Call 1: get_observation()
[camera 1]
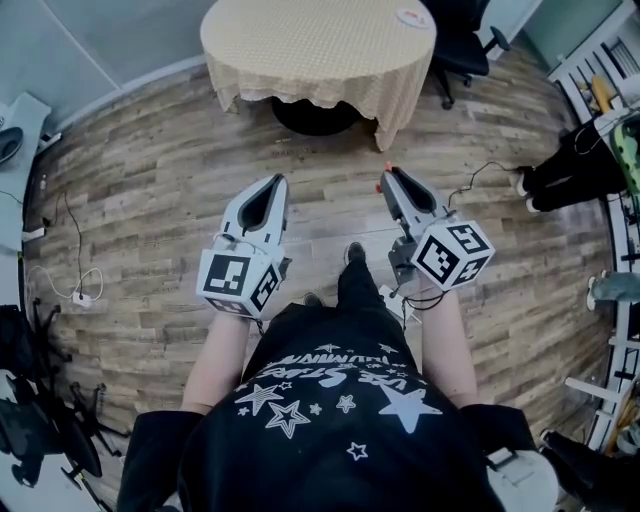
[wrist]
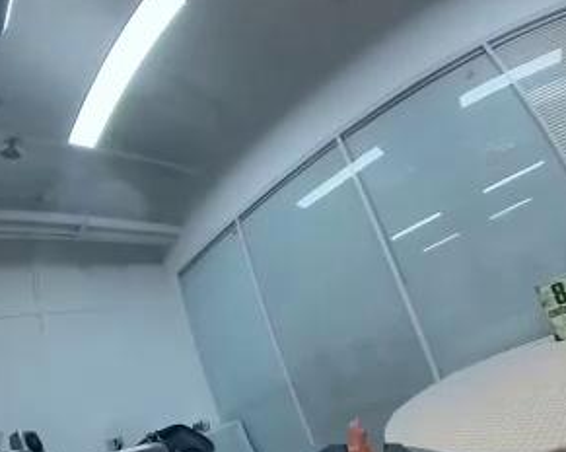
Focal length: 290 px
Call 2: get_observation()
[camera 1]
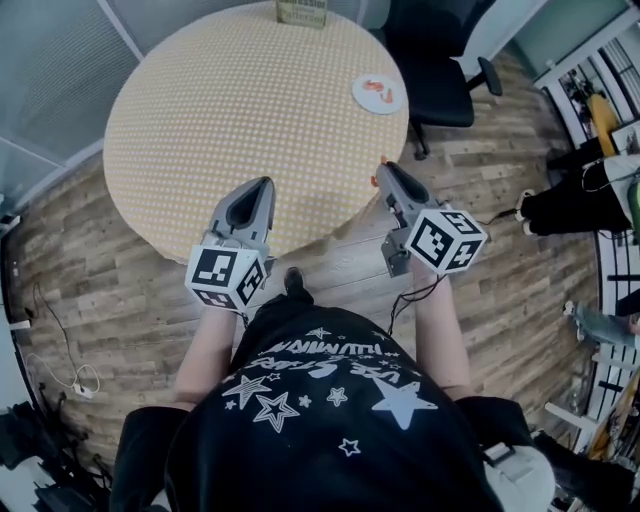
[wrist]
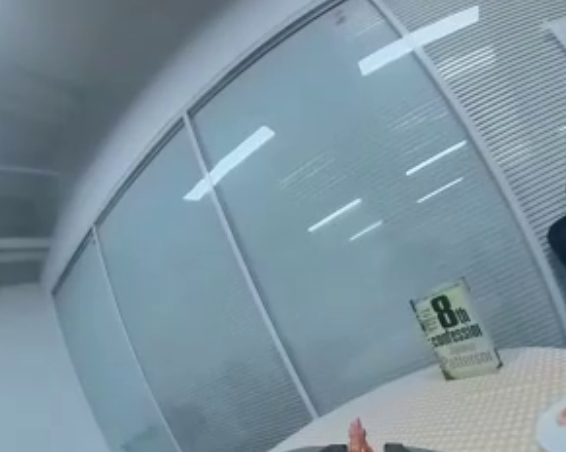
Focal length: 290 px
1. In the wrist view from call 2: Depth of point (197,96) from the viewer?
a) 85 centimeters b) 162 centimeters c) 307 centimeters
b
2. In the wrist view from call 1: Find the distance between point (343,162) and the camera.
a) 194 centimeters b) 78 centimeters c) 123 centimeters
a
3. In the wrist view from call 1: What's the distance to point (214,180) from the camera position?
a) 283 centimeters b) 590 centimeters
a
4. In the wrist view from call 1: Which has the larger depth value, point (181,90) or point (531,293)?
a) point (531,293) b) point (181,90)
b
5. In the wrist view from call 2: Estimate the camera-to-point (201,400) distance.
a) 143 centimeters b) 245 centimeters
a
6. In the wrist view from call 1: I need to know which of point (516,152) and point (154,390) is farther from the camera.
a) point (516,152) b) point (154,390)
b
